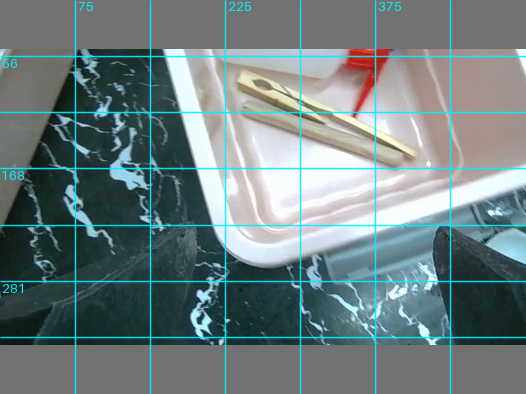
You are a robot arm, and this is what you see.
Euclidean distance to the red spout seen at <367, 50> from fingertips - 9.4 inches
